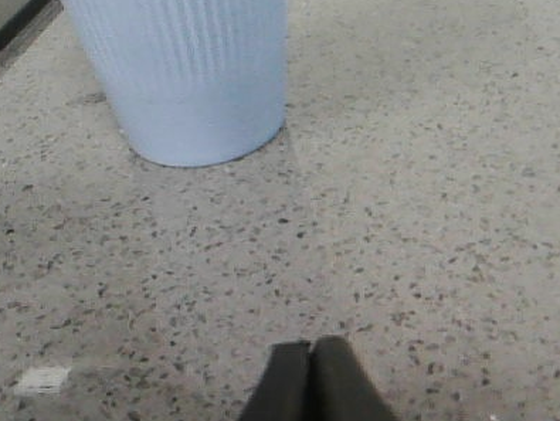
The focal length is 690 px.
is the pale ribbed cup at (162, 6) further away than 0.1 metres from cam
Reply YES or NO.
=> YES
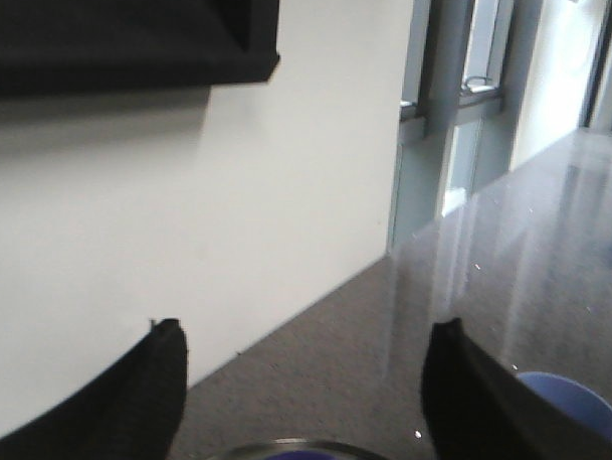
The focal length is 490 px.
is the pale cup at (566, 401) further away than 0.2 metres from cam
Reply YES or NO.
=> YES
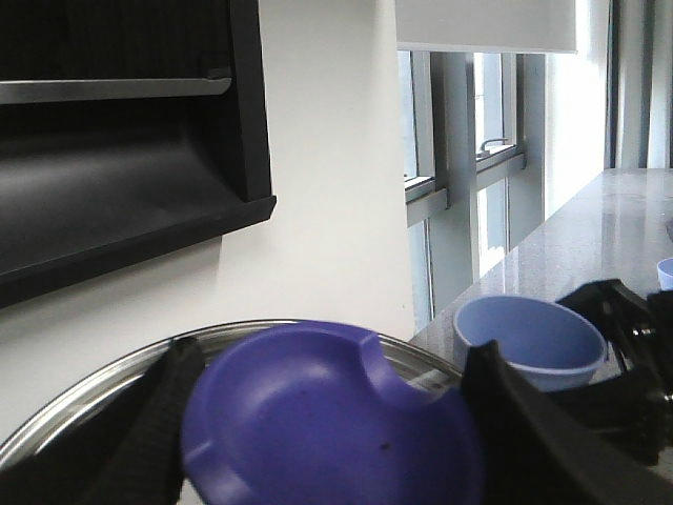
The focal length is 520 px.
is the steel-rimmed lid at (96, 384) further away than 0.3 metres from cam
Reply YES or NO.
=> NO
